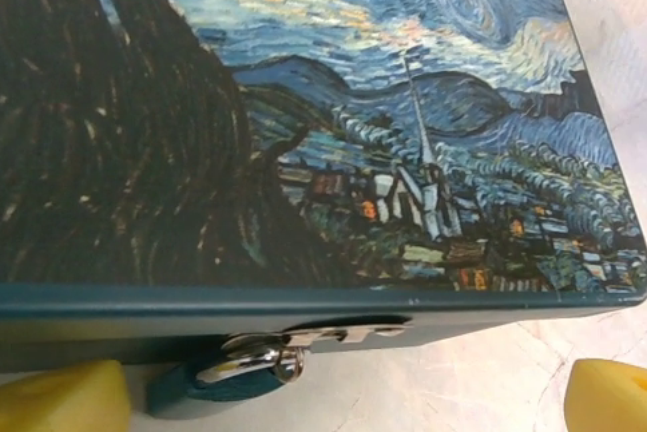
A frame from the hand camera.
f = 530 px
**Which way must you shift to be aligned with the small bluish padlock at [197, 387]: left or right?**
Confirmed: left.

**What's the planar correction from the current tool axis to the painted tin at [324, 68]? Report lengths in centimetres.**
Move 0.4 centimetres left and 5.3 centimetres up.

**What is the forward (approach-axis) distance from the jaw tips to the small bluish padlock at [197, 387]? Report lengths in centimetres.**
1.0 centimetres or so.

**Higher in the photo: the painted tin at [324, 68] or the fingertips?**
In the photo, the painted tin at [324, 68] appears higher than the fingertips.

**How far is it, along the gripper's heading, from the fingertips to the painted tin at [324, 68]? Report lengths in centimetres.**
About 1.6 centimetres along the axis.

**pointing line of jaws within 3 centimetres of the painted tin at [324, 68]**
No

